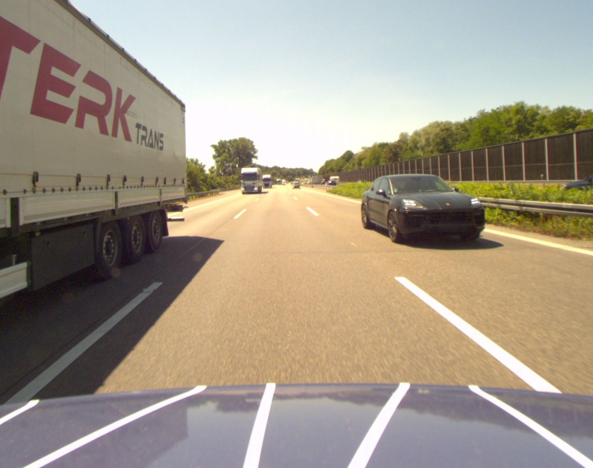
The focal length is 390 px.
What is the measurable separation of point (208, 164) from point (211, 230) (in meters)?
58.5

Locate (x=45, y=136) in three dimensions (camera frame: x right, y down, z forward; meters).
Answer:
(-3.02, -1.16, 4.40)

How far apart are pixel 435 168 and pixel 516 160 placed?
80.0 ft

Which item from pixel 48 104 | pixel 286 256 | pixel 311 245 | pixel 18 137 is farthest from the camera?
pixel 311 245

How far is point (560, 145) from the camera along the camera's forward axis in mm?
40761

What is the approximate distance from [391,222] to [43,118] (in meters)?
9.55

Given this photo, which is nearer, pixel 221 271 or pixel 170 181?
pixel 221 271

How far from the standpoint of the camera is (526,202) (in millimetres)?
12254

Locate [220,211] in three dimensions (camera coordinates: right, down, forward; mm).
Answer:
(-4764, -1426, 23713)

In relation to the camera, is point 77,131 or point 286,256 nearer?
point 77,131

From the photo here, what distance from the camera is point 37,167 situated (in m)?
4.28

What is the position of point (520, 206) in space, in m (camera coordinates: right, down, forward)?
(6.63, -0.89, 12.34)

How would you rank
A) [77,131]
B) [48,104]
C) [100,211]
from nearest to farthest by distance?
[48,104]
[77,131]
[100,211]

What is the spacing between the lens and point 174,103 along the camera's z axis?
33.4 ft

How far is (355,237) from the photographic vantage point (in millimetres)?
12153

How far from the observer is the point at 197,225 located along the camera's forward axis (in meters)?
16.0

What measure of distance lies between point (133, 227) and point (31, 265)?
10.7ft

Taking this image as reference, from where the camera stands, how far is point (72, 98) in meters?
4.94

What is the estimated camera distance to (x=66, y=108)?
15.7 feet

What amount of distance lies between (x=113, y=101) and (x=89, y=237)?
2.36 meters

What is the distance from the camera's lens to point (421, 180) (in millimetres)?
80264

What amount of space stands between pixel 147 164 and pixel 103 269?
9.18ft

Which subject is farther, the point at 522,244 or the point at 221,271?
the point at 522,244
